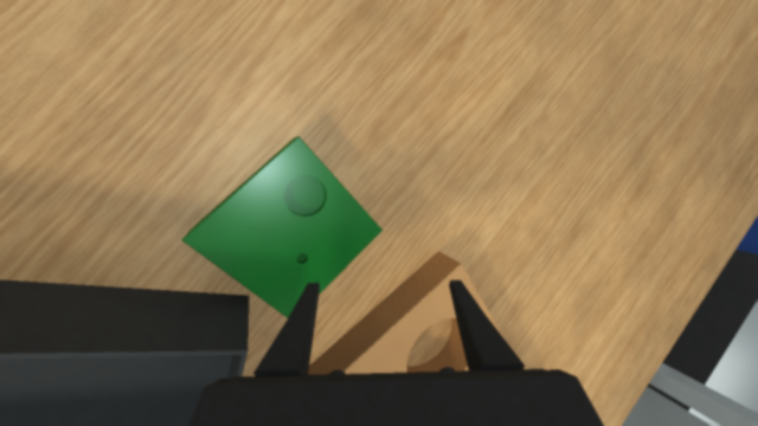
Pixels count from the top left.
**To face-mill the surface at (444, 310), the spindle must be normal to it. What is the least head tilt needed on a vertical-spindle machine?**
0°.

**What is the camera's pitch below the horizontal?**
64°.

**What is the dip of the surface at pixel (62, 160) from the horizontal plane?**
0°.

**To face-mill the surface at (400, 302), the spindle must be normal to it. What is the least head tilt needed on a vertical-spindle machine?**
90°.

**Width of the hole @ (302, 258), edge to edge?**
0.2 in.

